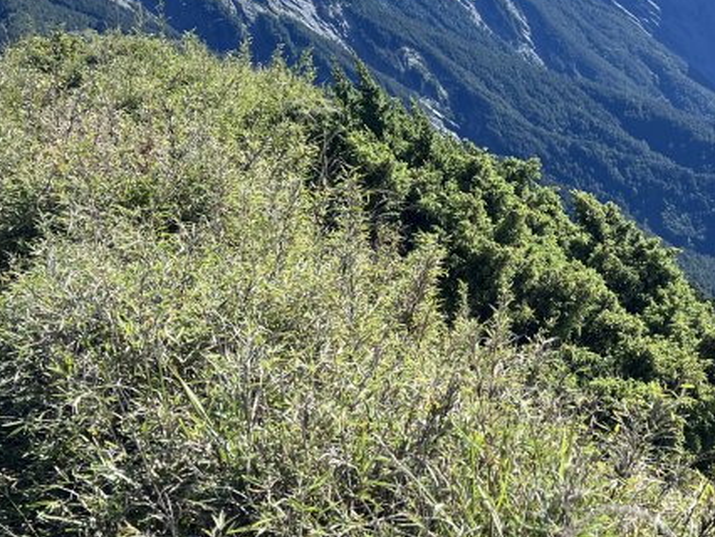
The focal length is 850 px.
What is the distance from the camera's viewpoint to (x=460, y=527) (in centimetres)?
330

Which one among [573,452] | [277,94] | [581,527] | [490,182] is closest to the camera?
[581,527]

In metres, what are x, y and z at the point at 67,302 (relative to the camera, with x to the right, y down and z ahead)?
(-1.64, 0.19, 5.33)

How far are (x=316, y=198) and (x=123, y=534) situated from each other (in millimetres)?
5476

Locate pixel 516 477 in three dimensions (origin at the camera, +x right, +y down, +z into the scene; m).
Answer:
(0.67, 0.87, 3.53)

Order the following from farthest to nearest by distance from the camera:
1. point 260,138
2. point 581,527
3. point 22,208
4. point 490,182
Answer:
point 490,182
point 260,138
point 22,208
point 581,527

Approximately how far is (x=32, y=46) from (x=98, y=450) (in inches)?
455

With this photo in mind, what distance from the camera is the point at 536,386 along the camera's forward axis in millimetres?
4854

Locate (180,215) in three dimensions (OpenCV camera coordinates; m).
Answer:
(-1.45, -0.46, 7.58)

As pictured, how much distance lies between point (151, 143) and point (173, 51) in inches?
217

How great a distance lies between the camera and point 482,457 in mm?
3773

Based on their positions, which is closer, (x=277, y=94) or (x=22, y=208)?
(x=22, y=208)

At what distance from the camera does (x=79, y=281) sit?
5.53 metres

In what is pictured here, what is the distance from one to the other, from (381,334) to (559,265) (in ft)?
27.5

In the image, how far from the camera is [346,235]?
283 inches

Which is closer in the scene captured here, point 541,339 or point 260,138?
point 541,339

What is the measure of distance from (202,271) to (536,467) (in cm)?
284

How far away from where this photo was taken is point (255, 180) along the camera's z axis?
26.1 feet

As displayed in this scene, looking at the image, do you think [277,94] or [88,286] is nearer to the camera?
[88,286]

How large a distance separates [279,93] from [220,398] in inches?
361

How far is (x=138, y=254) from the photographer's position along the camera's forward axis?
20.7ft

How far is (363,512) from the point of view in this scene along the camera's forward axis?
3.75m

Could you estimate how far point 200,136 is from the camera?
27.7ft
